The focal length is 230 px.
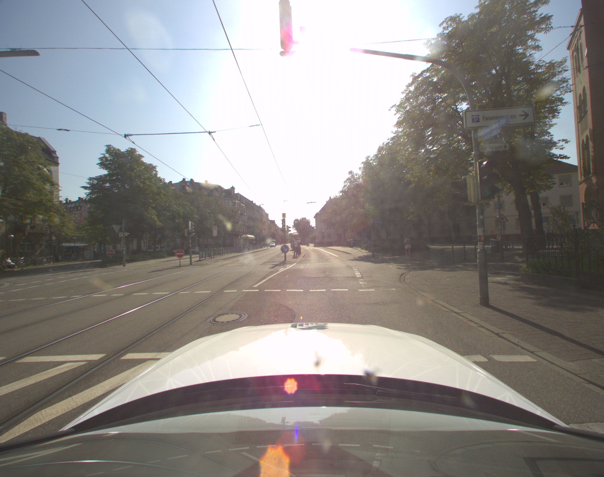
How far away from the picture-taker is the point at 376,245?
28.6 metres

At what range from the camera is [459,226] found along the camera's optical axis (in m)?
45.2

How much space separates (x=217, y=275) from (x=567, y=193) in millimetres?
50125

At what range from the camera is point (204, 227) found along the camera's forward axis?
4328cm

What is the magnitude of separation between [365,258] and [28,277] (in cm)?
2367

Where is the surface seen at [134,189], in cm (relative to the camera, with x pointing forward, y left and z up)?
(2652, 2012, 559)

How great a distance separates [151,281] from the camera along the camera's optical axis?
32.5 ft

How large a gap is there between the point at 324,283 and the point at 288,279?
178 centimetres

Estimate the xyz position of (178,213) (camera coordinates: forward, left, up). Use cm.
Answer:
(3365, 1899, 350)

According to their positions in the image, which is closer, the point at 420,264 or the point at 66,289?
the point at 66,289

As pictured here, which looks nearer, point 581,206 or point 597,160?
point 581,206

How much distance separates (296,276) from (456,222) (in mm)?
40070

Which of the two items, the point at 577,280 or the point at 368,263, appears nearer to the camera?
the point at 577,280

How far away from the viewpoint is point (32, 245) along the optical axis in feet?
109

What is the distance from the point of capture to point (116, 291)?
26.5ft

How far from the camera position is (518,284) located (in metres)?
6.19

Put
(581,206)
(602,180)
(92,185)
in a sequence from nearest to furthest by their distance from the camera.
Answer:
1. (581,206)
2. (602,180)
3. (92,185)

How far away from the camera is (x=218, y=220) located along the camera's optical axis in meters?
49.0

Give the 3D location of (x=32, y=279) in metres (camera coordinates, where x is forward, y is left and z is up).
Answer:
(13.68, 16.54, -2.52)

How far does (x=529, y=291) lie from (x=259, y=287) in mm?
7304

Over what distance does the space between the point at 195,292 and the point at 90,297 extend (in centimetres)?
340

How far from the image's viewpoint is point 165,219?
3084cm

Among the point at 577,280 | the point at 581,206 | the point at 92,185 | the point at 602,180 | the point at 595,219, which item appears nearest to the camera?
the point at 577,280
